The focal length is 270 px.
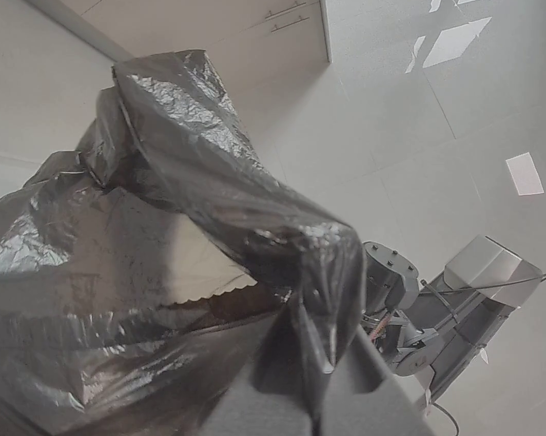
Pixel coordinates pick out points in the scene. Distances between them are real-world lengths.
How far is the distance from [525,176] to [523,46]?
717mm

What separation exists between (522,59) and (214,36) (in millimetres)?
1496

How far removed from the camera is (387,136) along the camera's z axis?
3.482 ft

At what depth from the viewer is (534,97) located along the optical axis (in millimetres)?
836

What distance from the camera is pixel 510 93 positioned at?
874mm

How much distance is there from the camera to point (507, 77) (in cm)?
86.9

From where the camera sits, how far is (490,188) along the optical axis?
951mm

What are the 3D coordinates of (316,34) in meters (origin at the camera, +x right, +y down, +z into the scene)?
(0.160, -0.723, 0.881)

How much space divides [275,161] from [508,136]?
1117 mm

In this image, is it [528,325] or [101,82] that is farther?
[528,325]

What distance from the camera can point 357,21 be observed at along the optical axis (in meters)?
1.052

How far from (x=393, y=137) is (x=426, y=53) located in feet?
1.553

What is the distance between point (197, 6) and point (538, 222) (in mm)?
1643

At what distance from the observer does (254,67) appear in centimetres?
102.6

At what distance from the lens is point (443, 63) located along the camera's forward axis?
0.957 m

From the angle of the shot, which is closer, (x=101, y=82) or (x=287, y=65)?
(x=101, y=82)

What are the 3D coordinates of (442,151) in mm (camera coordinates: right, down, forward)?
(743, -267, 1000)

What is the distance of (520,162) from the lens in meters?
0.897

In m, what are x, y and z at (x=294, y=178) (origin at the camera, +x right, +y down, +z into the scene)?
(0.096, -0.174, 1.183)

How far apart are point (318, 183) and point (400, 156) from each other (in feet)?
1.261
